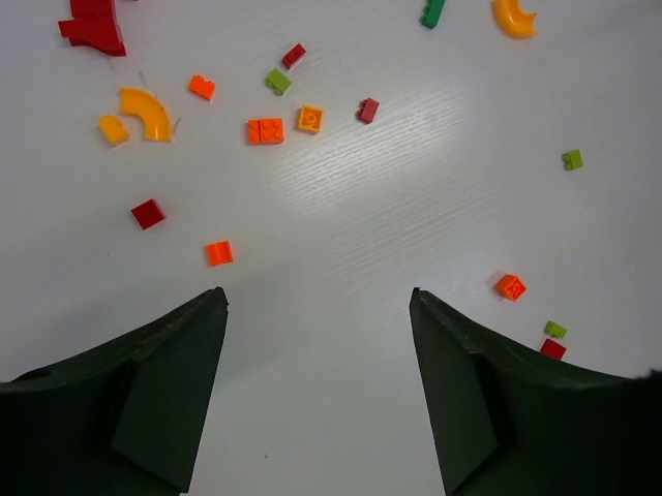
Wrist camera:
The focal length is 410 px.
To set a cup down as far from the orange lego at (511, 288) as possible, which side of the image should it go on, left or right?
Left.
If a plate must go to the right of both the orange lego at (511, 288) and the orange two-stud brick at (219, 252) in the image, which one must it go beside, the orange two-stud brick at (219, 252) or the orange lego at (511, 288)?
The orange lego.
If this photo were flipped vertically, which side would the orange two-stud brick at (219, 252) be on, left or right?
Left.
